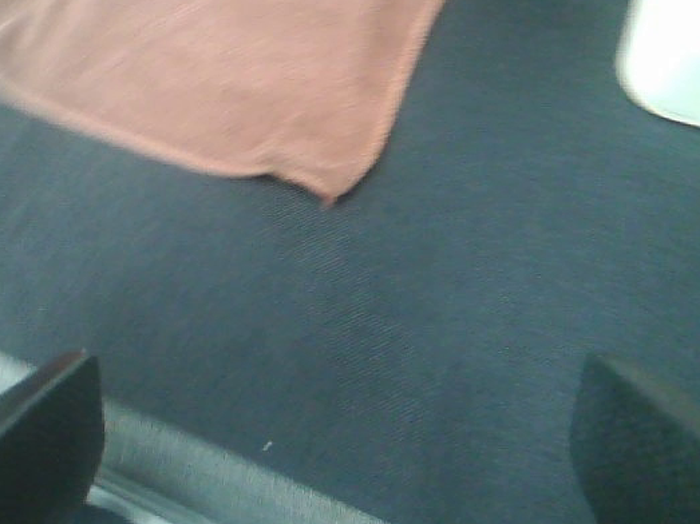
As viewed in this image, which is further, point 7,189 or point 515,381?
point 7,189

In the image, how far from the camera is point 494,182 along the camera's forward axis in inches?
13.65

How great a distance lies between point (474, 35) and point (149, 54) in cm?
18.8

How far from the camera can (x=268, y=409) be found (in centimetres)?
32.5

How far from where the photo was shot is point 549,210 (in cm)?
34.0

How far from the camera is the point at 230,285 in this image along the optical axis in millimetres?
345

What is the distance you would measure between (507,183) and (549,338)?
0.267 feet

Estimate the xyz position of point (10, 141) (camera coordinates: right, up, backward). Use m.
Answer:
(-0.196, 0.070, -0.382)

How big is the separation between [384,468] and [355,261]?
0.100 meters

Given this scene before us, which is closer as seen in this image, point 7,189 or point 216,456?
point 216,456

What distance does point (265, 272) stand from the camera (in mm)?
345

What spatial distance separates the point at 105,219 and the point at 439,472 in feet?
0.707

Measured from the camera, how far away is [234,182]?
0.361 metres

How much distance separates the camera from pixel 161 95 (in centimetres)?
37.9

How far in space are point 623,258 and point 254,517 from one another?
21.2 centimetres

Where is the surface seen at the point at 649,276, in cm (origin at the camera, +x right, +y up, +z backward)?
(14.3, -0.6, -32.6)

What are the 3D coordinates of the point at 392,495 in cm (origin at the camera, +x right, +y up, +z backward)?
(1.9, -10.5, -30.9)

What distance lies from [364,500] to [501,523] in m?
0.060

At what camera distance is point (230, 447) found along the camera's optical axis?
1.056 feet

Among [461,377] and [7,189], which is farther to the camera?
[7,189]

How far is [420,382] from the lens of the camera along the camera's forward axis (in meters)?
0.321
